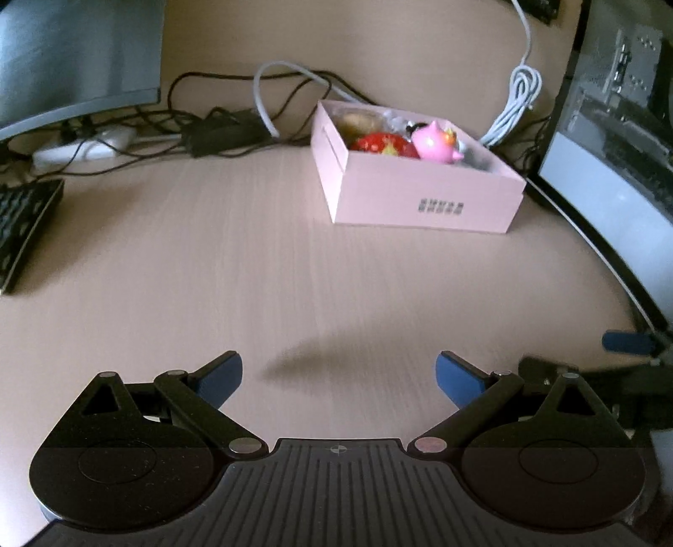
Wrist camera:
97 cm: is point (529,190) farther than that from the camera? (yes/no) No.
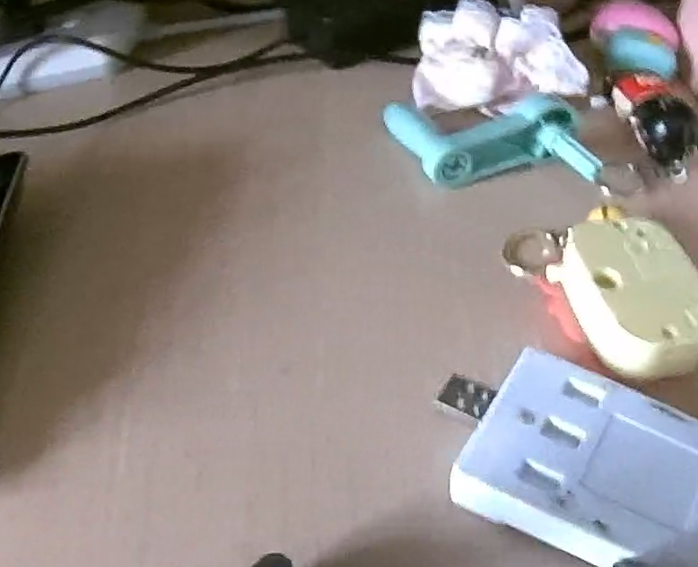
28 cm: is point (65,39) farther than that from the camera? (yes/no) Yes.
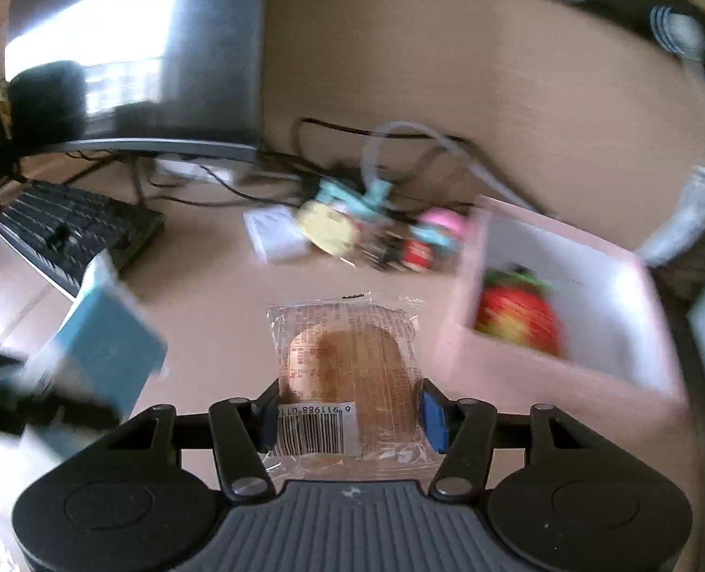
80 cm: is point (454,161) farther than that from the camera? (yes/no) No.
